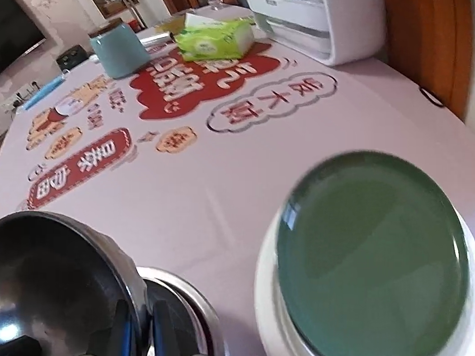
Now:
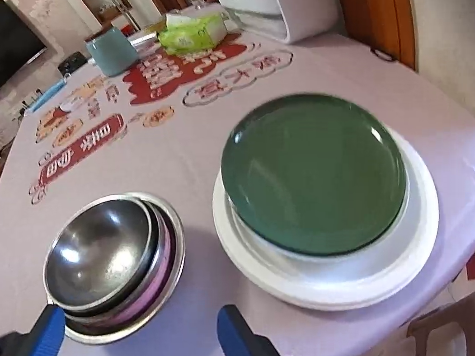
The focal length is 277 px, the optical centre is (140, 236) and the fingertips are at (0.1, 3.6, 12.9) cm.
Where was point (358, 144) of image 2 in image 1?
[430, 235]
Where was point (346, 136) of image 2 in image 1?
[418, 223]
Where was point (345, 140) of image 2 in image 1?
[417, 228]
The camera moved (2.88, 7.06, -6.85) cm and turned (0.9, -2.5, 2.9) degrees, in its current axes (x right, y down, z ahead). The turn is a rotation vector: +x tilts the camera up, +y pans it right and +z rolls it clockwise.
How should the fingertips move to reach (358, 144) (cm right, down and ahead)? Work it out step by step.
Match in image 1: (430, 235)
Lens distortion: too large to triangulate
Estimated depth ≈ 17.8 cm
Right of the camera ≈ 19.2 cm
Down from the camera ≈ -8.1 cm
From the fingertips = (right, down, depth) − fingertips = (19.2, -8.1, 17.8) − (0.1, 3.6, 12.9) = (19.1, -11.7, 4.9) cm
If I closed now, would that point be between the fingertips? no
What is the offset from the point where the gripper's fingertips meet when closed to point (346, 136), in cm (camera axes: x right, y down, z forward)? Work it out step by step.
Match in image 1: (418, 223)
Lens distortion: too large to triangulate
Estimated depth ≈ 18.7 cm
Right of the camera ≈ 18.6 cm
Down from the camera ≈ -9.0 cm
From the fingertips = (right, down, depth) − fingertips = (18.6, -9.0, 18.7) − (0.1, 3.6, 12.9) = (18.5, -12.6, 5.8) cm
If I closed now, would that point be between the fingertips? no
